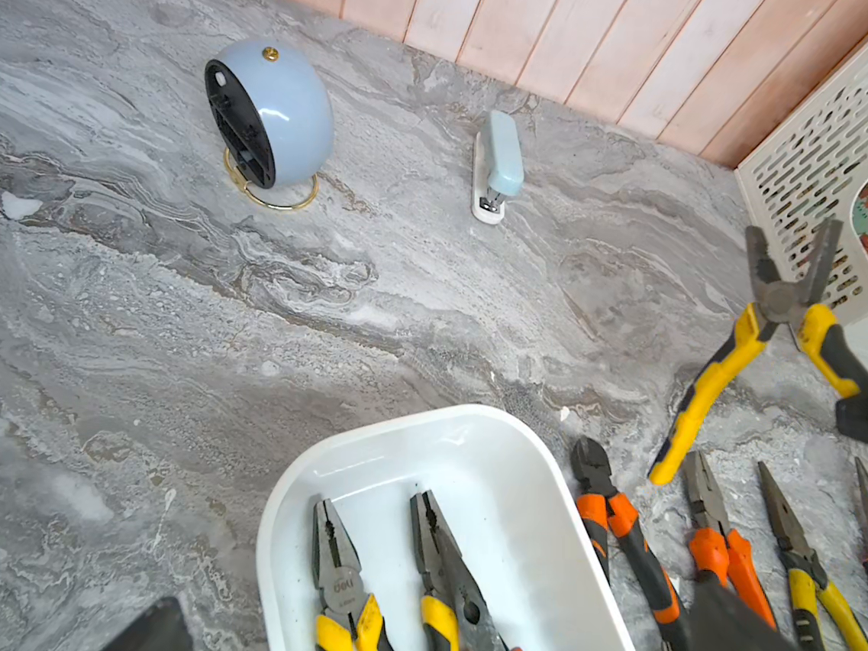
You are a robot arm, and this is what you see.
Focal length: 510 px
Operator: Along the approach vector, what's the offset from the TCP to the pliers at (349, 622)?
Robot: 10.0 centimeters.
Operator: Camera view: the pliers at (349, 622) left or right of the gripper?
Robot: Left.
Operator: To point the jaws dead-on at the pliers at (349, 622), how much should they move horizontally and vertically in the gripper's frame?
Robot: Left: 4.5 centimeters; down: 15.0 centimeters.
